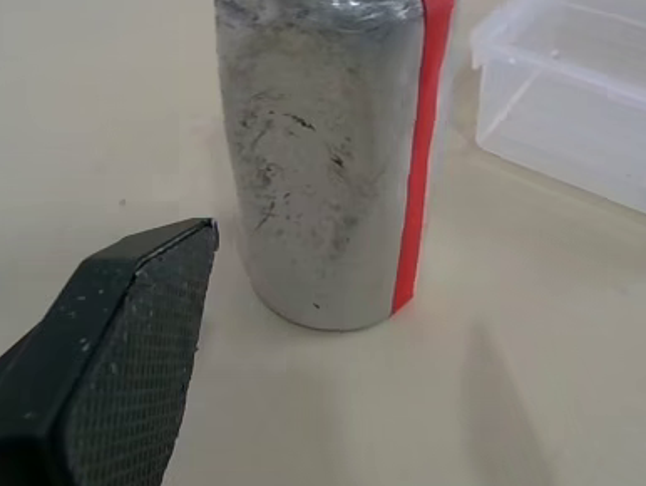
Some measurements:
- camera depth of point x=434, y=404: 17.1 centimetres
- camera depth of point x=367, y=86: 13.0 centimetres
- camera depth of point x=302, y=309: 17.9 centimetres
